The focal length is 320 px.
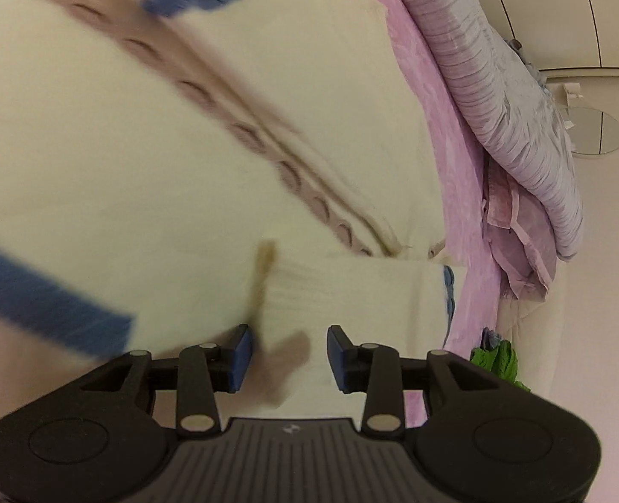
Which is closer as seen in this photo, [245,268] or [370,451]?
[370,451]

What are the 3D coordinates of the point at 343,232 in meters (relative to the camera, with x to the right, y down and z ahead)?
(0.023, -0.013, 0.215)

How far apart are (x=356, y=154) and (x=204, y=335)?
16.6cm

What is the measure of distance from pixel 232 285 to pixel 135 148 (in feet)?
0.239

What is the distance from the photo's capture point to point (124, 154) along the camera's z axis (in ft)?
0.328

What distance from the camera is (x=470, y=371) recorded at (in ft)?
0.270

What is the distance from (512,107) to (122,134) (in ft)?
2.409

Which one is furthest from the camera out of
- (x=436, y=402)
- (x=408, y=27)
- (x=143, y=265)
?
(x=408, y=27)

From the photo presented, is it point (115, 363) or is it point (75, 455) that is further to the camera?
point (115, 363)

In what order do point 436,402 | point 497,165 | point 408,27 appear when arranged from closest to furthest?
point 436,402 < point 408,27 < point 497,165

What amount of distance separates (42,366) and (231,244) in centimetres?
9.5

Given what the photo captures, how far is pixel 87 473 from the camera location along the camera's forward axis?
3.7 centimetres

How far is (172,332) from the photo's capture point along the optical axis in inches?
4.57

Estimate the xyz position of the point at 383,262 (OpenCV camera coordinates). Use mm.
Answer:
(55, 8, 235)

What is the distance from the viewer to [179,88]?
0.383ft

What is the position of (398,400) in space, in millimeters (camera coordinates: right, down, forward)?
(22, 36, 71)

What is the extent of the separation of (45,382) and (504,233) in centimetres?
86.9

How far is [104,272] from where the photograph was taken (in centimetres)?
9.5

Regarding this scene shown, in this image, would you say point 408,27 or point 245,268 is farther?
point 408,27

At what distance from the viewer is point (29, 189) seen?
0.235ft

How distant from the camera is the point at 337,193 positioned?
0.207 meters

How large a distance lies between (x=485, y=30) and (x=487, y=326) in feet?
2.474

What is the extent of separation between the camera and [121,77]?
0.096 m
